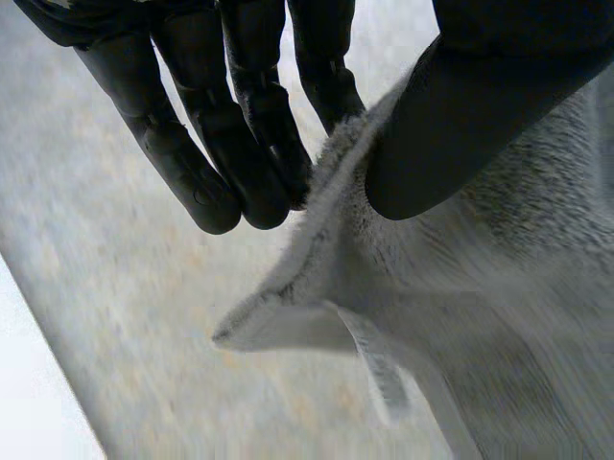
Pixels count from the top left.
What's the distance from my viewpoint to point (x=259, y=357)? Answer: 21.0 inches.
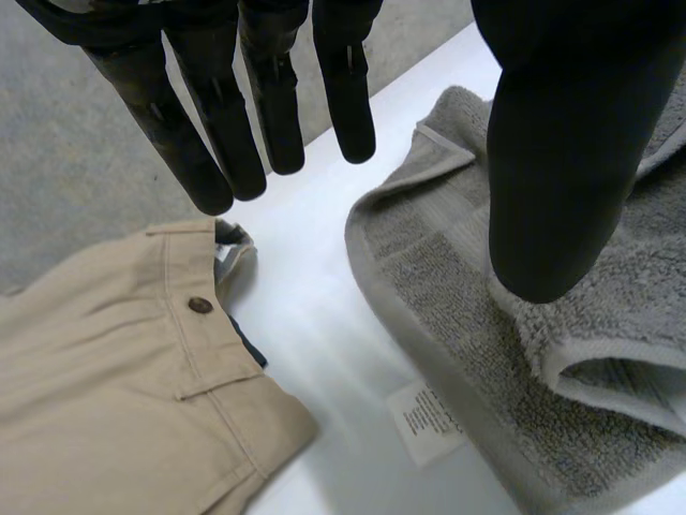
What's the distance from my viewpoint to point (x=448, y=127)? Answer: 16.3 inches.
